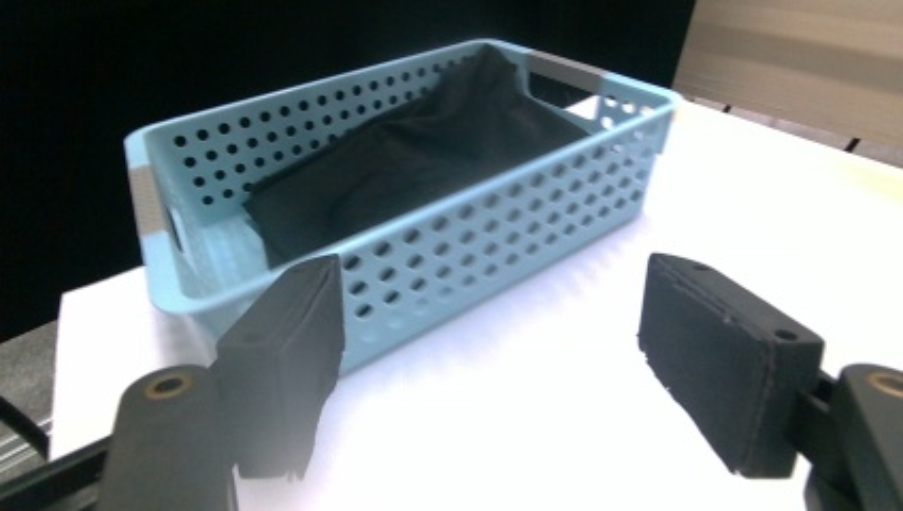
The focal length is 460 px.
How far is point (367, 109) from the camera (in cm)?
37.7
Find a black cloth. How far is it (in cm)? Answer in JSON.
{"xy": [475, 128], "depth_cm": 36.9}
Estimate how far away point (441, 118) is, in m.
0.371
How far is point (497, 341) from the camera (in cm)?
25.4
